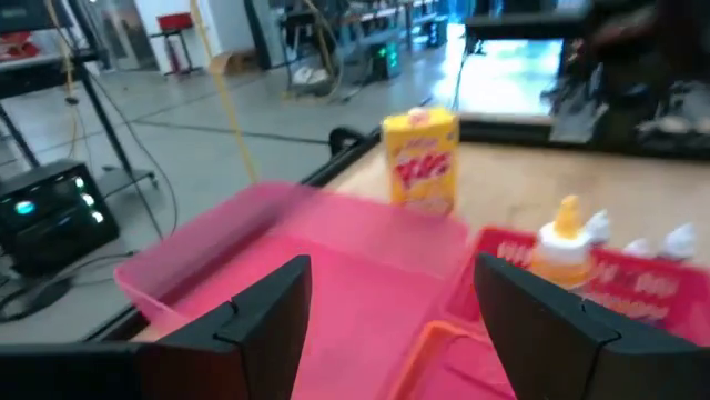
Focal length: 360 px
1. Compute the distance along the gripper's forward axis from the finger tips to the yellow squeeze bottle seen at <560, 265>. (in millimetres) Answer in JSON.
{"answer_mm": 96}
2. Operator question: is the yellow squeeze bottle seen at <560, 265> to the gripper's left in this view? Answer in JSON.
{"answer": false}
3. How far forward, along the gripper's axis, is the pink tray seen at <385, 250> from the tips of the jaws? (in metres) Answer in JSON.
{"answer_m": 0.227}
